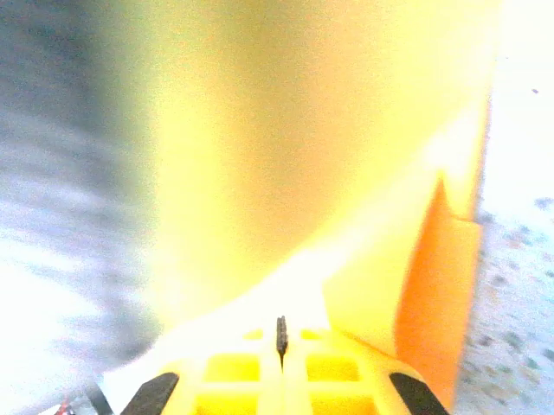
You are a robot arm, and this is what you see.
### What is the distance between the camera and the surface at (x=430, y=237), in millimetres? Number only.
72

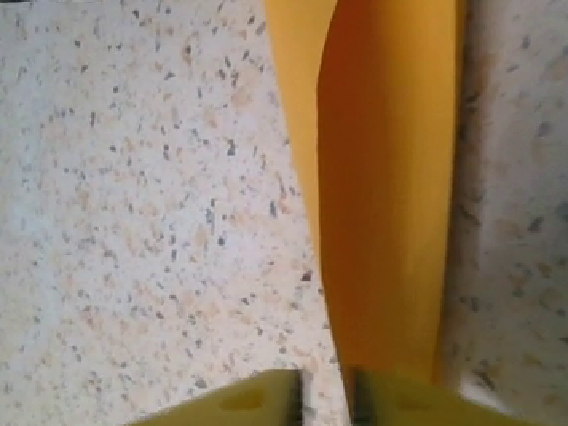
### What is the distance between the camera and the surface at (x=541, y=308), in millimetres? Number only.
90

